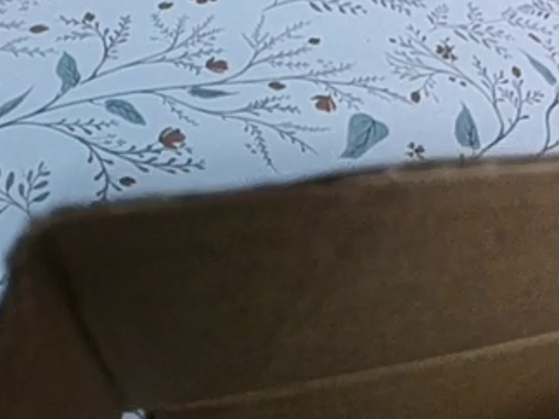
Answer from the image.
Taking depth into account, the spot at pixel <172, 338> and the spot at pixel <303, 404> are 1 inch apart.
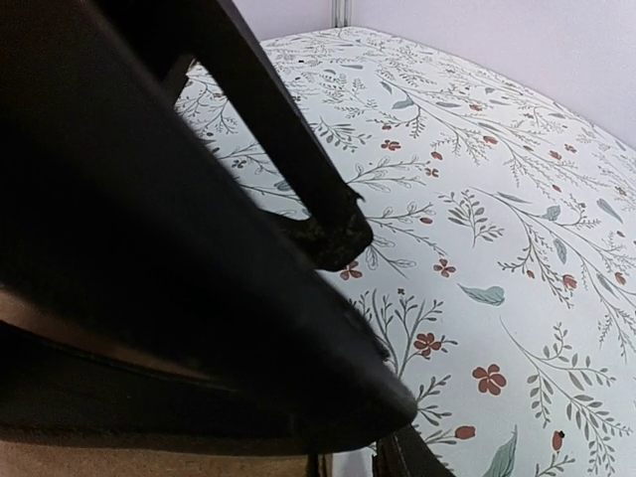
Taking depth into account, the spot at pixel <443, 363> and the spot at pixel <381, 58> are 18 inches apart.
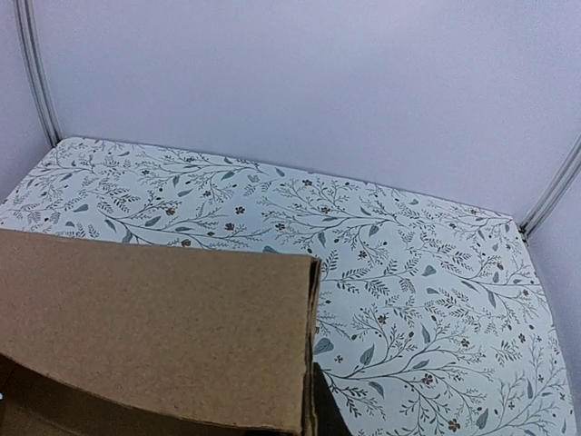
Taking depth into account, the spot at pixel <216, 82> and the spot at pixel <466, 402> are 25 inches apart.
